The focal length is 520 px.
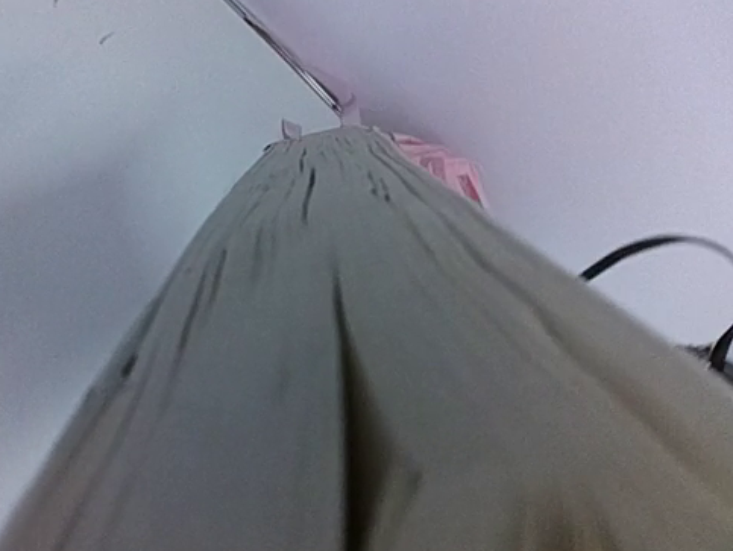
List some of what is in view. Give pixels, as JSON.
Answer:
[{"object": "dark patterned paperback book", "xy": [360, 443]}]

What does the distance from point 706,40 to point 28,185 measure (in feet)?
2.313

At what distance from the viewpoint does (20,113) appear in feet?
1.036

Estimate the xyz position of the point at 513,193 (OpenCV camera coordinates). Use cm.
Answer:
(21.6, -12.0, 73.3)

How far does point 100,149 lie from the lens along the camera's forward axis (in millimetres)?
366

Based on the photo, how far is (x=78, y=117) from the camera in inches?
13.99

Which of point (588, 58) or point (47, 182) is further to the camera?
point (588, 58)

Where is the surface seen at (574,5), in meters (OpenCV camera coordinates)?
(0.243, -0.311, 0.510)

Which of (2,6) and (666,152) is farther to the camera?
(666,152)

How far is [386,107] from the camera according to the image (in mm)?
679

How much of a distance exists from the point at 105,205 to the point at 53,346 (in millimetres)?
118

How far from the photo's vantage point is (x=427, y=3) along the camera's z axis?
55.6 cm

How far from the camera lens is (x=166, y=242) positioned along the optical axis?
0.390m

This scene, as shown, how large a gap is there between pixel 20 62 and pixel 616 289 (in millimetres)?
882

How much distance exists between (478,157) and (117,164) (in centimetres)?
49.0

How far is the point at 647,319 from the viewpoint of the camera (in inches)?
33.68

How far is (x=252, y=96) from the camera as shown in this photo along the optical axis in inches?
20.72

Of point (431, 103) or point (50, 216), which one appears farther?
point (431, 103)
